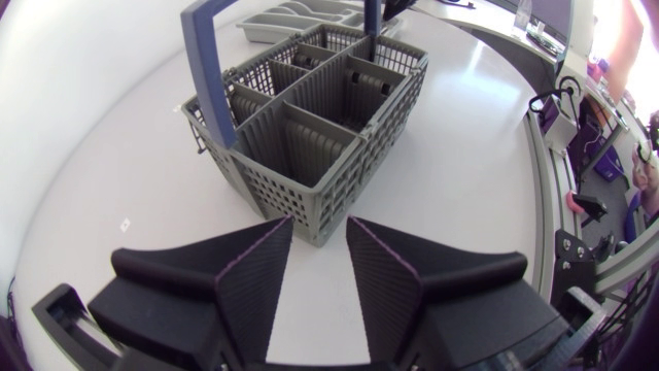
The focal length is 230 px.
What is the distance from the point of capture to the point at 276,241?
0.270 feet

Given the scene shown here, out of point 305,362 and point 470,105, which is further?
point 470,105

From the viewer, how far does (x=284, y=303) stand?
0.622 ft

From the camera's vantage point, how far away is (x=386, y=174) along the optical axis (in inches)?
10.62

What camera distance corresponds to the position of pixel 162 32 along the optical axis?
1.514ft

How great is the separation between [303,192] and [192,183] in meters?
0.212

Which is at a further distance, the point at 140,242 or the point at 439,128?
the point at 439,128

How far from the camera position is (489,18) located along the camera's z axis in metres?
0.869

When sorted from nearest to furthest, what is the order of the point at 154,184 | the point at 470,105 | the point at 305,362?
the point at 305,362 < the point at 154,184 < the point at 470,105

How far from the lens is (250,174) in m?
0.159

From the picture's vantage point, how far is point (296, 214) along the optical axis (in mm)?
165

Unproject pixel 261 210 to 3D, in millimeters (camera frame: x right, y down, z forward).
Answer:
(-55, 40, 213)

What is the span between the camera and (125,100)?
1.380ft

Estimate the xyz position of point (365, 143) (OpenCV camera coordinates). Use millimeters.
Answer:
(30, -16, 150)

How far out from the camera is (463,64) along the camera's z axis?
17.51 inches

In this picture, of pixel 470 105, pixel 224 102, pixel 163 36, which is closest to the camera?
pixel 224 102

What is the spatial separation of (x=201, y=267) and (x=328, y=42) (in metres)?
0.310

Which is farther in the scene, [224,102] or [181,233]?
[181,233]

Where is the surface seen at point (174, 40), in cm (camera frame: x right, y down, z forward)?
(-42.7, -37.5, 51.3)

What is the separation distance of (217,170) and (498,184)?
379mm

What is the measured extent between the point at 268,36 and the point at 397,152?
1.330 feet

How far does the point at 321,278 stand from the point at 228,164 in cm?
13.3

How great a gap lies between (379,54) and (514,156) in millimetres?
270
